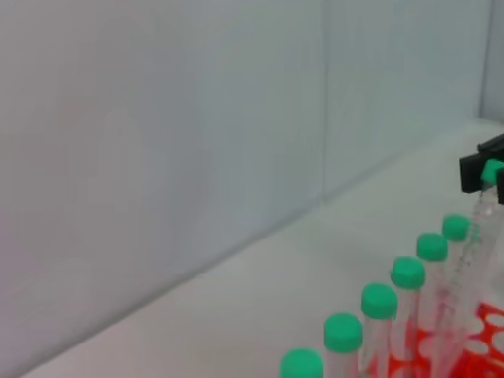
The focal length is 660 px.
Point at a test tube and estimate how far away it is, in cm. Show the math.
Position in the image: (343, 326)
Edge pixels: (324, 345), (360, 345)
Apparent size = 360 - 324 = 36 px
Actual size ~ 1.9 cm
Depth = focal length * actual size / apparent size = 660 * 1.9 / 36 = 34.8 cm
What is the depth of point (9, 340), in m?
0.47
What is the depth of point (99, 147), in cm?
47.9
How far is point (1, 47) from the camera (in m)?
0.40
